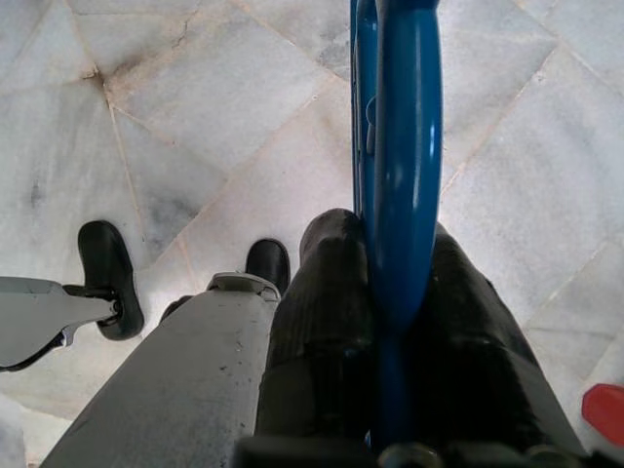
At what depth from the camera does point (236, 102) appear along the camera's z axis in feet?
2.050

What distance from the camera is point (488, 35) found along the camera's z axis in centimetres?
63.5

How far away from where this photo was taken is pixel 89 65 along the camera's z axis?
625 mm

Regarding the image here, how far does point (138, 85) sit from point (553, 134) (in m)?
0.671

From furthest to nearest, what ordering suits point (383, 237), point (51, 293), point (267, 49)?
1. point (267, 49)
2. point (51, 293)
3. point (383, 237)

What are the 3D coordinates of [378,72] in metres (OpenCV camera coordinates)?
(0.010, -0.025, 0.062)

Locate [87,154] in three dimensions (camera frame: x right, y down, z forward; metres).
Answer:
(-0.358, -0.120, 0.628)

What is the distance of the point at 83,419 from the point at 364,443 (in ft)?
0.352

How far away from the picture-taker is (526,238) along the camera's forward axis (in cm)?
64.2

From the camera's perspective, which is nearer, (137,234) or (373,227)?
(373,227)

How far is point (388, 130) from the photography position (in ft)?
0.199

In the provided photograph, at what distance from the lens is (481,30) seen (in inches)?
25.05

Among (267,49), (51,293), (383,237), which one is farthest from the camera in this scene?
(267,49)

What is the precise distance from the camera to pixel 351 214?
8.6cm

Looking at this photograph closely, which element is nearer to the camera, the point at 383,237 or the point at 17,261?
the point at 383,237

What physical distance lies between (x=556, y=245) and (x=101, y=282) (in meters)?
0.722

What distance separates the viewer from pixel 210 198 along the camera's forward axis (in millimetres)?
629

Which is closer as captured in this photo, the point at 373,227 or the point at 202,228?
the point at 373,227

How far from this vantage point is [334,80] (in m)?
0.624

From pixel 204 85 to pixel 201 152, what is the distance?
106mm

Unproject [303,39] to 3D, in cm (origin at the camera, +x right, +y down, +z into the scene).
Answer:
(-1.4, -30.1, 62.4)

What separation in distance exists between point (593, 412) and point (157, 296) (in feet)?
2.481

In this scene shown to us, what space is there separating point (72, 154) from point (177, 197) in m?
0.182
